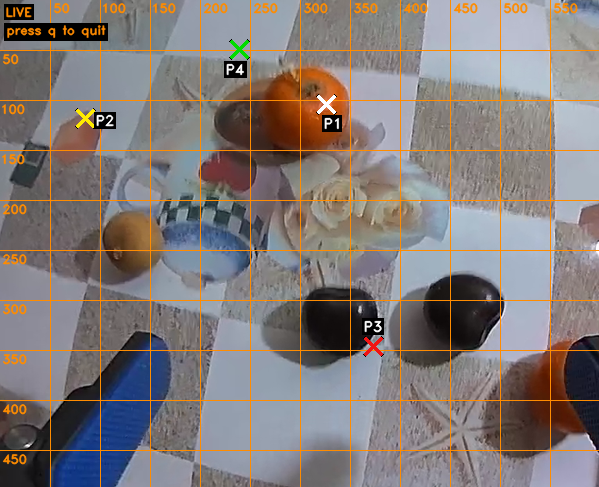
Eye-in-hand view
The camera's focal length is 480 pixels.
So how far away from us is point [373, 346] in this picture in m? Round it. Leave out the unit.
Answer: 0.18
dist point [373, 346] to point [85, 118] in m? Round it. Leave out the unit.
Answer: 0.18
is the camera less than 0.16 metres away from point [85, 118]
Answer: Nope
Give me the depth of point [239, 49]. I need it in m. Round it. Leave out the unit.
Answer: 0.23
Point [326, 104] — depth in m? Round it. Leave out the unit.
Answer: 0.18
